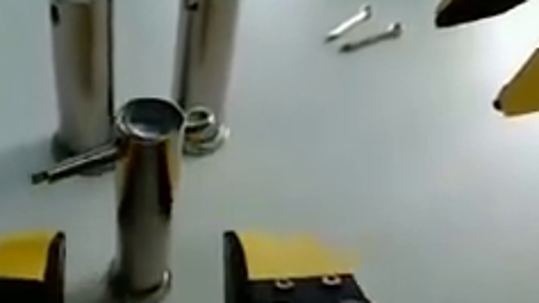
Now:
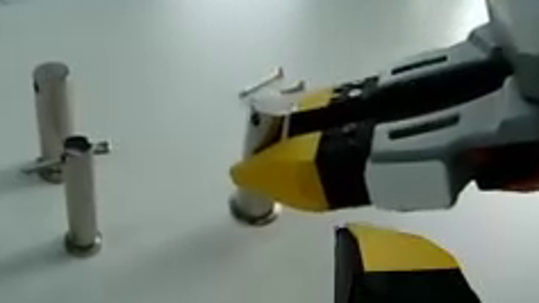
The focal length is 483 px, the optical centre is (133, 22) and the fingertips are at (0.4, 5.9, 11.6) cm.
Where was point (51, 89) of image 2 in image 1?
[78, 18]
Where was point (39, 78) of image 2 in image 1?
out of view
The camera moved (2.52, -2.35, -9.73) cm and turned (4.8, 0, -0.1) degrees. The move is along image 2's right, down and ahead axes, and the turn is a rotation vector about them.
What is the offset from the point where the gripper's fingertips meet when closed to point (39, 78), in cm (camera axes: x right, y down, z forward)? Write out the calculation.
Match in image 1: out of view, so can't triangulate
Depth ≈ 23.3 cm
Right of the camera = (x - centre x) · depth / focal length = (39 - 133) · 23.3 / 483 = -4.5 cm
Down from the camera = (y - centre y) · depth / focal length = (78 - 22) · 23.3 / 483 = 2.7 cm
From the fingertips = (right, down, depth) - fingertips = (-4.5, 2.7, 23.3) - (0.4, 5.9, 11.6) = (-4.9, -3.2, 11.7) cm
Between the fingers? no
